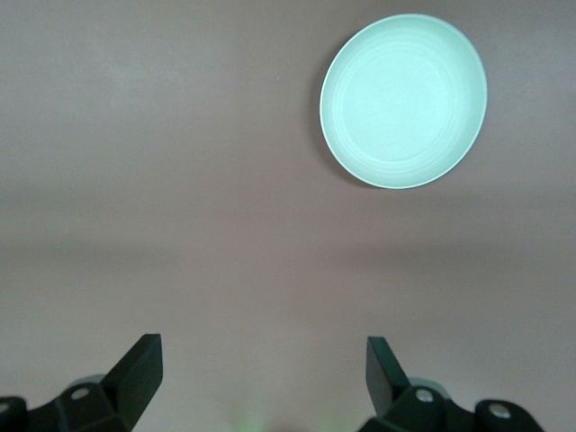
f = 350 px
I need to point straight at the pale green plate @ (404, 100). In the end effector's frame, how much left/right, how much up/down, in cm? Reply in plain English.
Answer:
To line the gripper up with the pale green plate @ (404, 100) in its own frame, it should move 17.3 cm to the right and 18.4 cm up.
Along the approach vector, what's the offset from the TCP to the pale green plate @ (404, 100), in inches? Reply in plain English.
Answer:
In the pointing direction, the distance still to close between the jaws and the pale green plate @ (404, 100) is 13.4 in.
